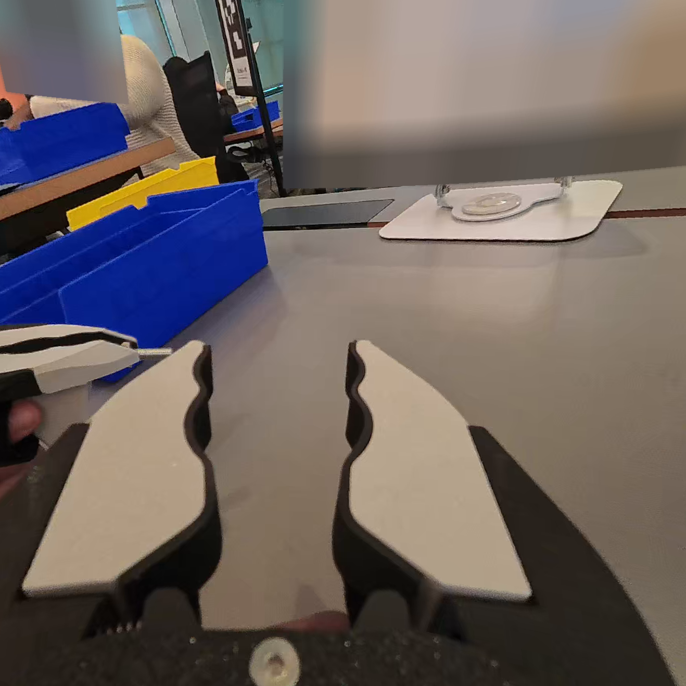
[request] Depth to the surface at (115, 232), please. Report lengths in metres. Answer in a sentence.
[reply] That's 0.553 m.
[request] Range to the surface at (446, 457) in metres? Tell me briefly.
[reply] 0.086 m or so.
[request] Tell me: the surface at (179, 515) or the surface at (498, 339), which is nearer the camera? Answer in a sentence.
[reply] The surface at (179, 515) sits closer.
